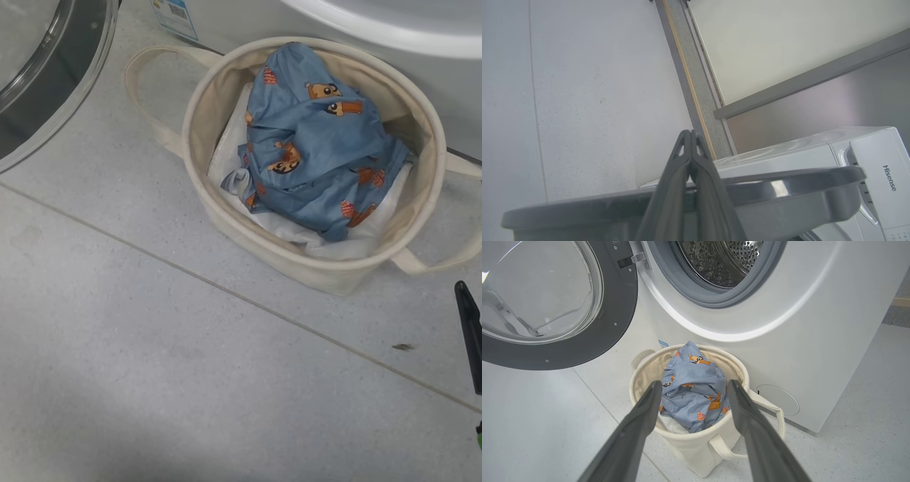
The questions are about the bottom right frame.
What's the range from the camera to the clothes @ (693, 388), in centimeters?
38.2 cm.
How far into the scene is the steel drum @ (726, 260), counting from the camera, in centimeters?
62.3 cm.
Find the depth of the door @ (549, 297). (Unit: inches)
14.5 in.
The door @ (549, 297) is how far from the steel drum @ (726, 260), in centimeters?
57.2 cm.
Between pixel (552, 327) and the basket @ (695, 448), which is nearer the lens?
The basket @ (695, 448).
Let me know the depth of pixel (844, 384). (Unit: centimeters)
27.8 cm.
